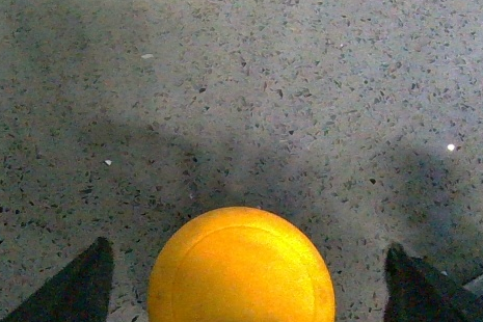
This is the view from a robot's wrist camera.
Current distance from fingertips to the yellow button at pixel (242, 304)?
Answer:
0.022 metres
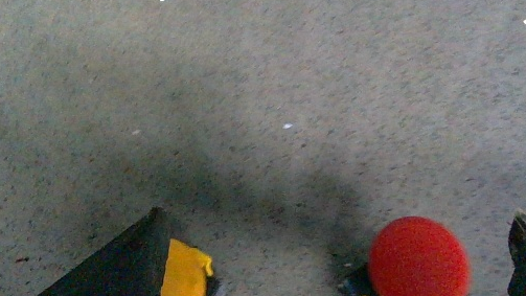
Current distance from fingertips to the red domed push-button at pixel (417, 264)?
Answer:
0.069 metres
